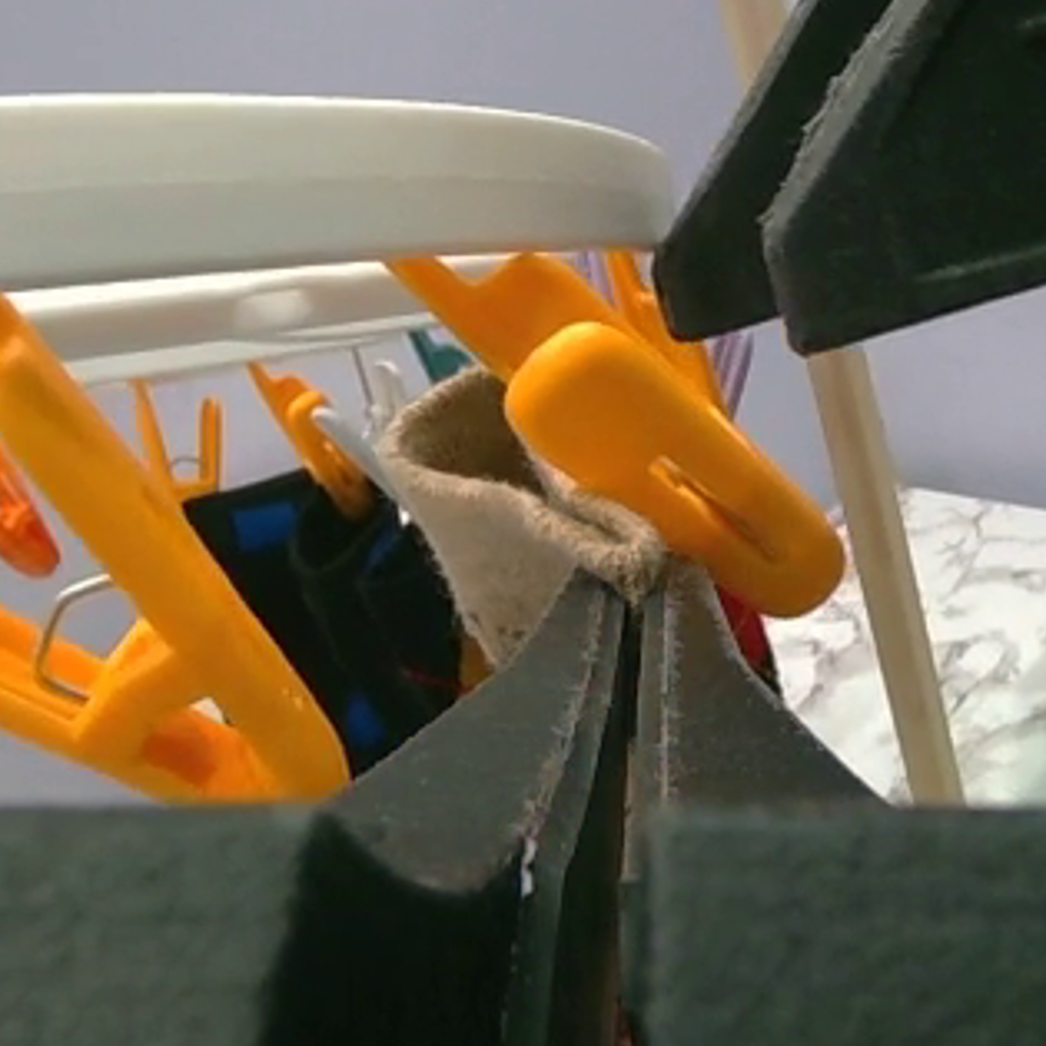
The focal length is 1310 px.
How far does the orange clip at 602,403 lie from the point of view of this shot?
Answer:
Around 0.135m
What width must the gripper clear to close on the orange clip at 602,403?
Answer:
Around 0.014m
